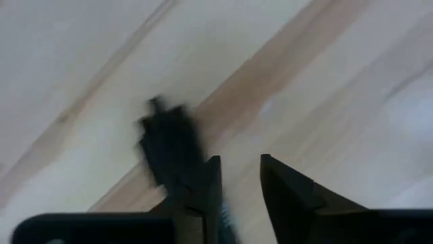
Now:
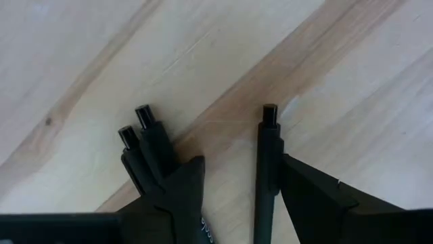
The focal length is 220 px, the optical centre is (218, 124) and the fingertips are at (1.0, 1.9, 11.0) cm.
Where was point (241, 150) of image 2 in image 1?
[230, 140]
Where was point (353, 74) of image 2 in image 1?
[318, 76]
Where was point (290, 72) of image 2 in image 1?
[270, 72]
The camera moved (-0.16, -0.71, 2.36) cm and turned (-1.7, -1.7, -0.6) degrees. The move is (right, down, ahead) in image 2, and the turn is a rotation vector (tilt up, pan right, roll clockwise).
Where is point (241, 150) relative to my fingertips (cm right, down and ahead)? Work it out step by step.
Same point in image 1: (230, 140)
Lens distortion: small
Without the rotation = (230, 140) rotated by (1.7, 1.7, 0.6) degrees = (236, 134)
Disparity in y = 134 - 150 = -16 px
Pixels from centre = 134 - 124 = 10 px
Depth = (focal length * move down - pixels from centre * move ahead) / disparity = (220 * (-0.71) - 10 * 2.36) / (-16) = (-156.2 - 23.6) / (-16) = -179.8 / (-16) = 11.2 cm
Right of the camera = (x - centre x) * depth / focal length = (241 - 218) * 11.2 / 220 = 1.2 cm
Down from the camera = (y - centre y) * depth / focal length = (150 - 124) * 11.2 / 220 = 1.3 cm
Offset = (right, down, depth) - fingertips = (1.2, 1.3, 11.2) - (1.0, 1.9, 11.0) = (0.2, -0.6, 0.2) cm
Is that point where the fingertips would close? yes
